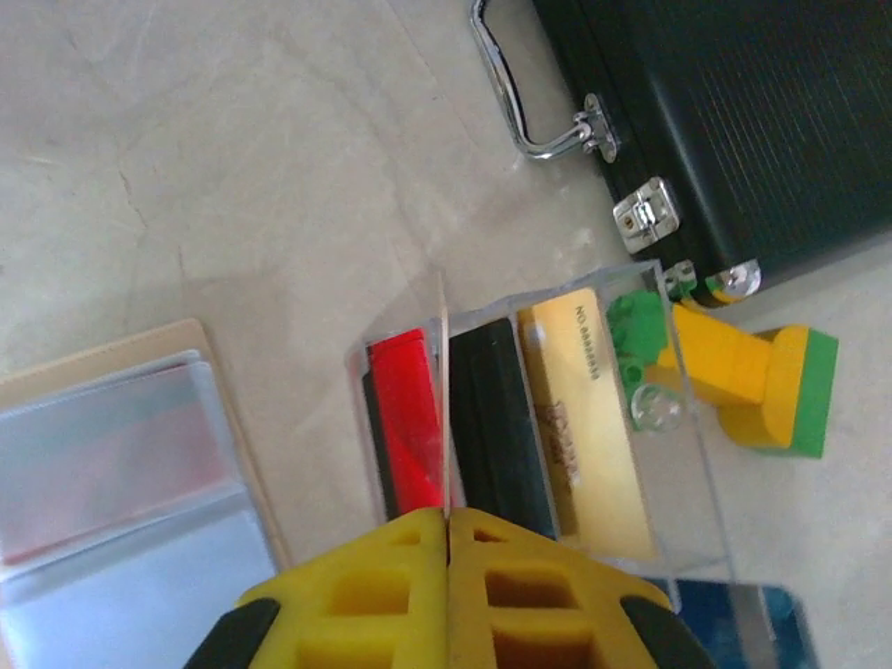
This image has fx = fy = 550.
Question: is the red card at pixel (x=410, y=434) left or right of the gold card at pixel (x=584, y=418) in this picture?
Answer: left

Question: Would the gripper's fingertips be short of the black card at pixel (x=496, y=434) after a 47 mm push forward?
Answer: yes

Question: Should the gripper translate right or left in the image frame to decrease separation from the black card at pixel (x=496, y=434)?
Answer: right

